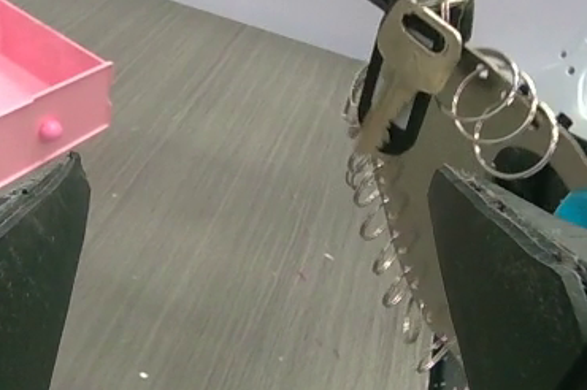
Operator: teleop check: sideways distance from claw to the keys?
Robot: right: 38 millimetres
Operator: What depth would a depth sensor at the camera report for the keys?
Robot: 166 millimetres
